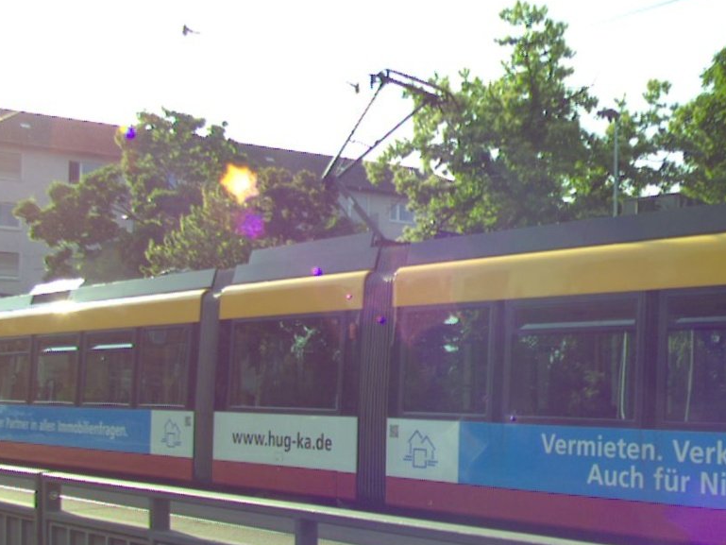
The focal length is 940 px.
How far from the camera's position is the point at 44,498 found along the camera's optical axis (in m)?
14.2

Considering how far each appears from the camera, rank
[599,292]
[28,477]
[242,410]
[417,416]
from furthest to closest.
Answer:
[28,477], [242,410], [417,416], [599,292]

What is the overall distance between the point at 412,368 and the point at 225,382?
3.51 metres

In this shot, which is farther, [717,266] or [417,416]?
[417,416]

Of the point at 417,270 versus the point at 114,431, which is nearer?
the point at 417,270

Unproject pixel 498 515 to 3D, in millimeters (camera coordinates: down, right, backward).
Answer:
(2424, 1399, -9444)

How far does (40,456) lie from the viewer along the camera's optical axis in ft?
55.1

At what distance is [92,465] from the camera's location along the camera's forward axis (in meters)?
15.5

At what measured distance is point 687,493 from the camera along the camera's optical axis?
26.2 ft

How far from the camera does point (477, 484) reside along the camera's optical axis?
972 centimetres

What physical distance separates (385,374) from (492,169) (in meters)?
15.1

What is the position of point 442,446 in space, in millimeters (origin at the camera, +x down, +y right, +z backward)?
(1836, 865, -10104)

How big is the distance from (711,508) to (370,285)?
16.1 ft

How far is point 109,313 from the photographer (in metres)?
15.6

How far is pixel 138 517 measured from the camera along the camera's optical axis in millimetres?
11843

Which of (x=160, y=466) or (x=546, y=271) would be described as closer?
(x=546, y=271)

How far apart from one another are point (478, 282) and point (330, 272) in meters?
2.48

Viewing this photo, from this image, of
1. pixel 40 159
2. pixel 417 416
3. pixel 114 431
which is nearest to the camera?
pixel 417 416

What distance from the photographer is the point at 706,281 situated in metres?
8.15

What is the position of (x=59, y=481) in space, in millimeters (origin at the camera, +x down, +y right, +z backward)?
(3616, -5350, -16992)

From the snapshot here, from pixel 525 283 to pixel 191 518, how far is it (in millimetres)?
5256

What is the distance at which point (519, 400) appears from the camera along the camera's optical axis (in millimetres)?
9478

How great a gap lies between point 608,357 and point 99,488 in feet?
28.3
